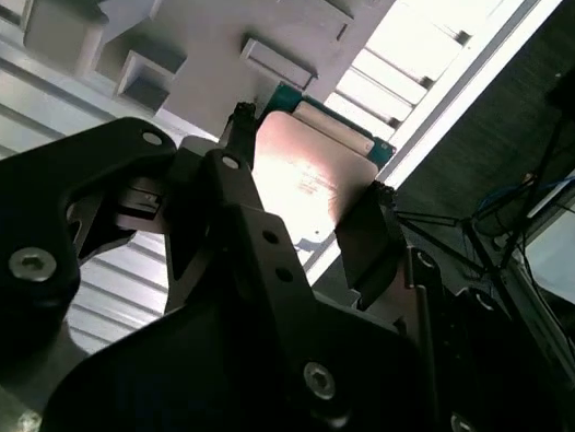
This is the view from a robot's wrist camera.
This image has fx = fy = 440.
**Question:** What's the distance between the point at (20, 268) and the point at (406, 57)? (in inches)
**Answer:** I get 12.6 in.

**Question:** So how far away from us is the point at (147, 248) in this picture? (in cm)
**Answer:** Looks like 43.7 cm.

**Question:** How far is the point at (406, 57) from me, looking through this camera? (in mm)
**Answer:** It's roughly 325 mm from the lens.

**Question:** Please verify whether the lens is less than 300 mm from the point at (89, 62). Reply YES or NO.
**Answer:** YES

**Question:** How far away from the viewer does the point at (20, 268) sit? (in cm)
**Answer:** Maybe 6.1 cm.

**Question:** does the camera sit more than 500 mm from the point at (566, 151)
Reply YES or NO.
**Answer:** YES

